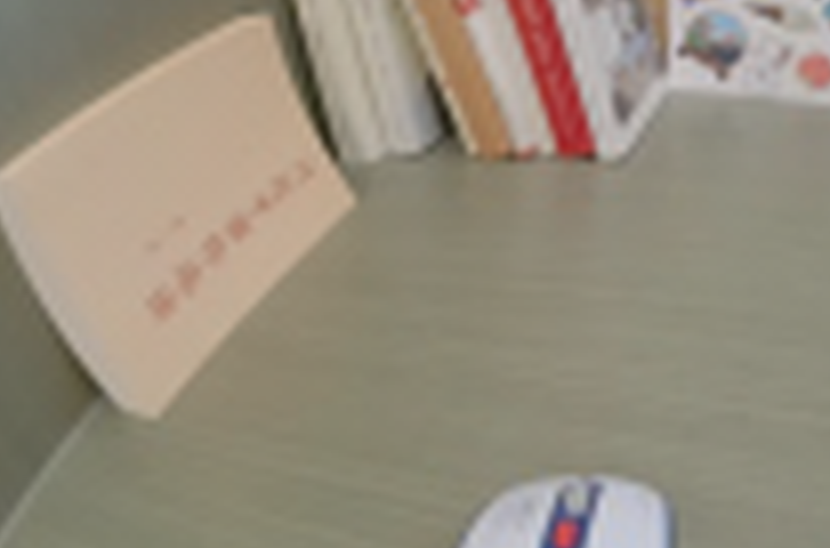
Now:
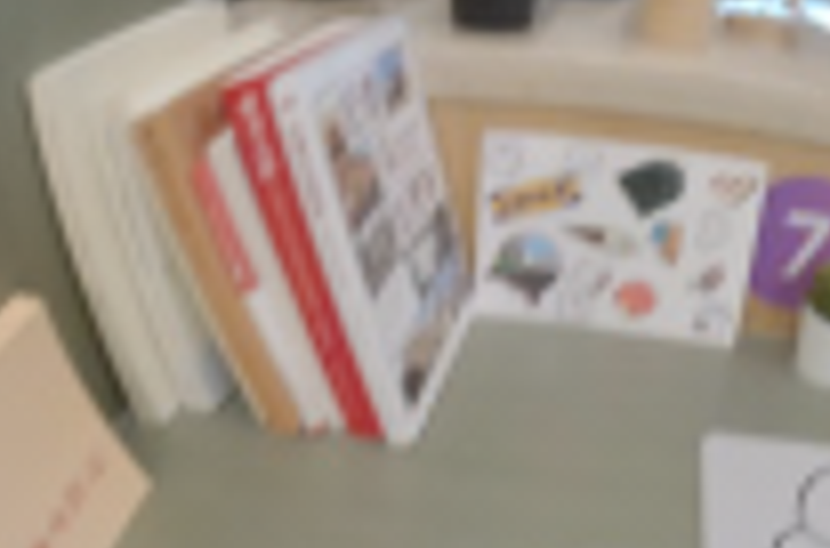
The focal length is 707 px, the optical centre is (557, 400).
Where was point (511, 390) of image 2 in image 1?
[710, 132]
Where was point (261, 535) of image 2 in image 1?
[474, 223]
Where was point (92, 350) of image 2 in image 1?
[304, 94]
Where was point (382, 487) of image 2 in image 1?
[594, 188]
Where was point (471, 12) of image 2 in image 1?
out of view
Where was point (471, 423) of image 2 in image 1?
[675, 150]
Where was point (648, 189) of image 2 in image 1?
out of view
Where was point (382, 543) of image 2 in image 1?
[597, 221]
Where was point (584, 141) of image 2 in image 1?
out of view
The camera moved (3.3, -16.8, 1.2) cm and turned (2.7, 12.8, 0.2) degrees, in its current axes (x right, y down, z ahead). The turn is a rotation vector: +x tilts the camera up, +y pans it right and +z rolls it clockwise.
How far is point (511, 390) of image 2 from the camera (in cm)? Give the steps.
In image 1: (710, 132)
Lens distortion: too large to triangulate
Depth by eye: about 50.0 cm
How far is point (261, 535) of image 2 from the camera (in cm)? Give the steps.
In image 1: (474, 223)
Lens distortion: too large to triangulate
Depth by eye: about 38.9 cm
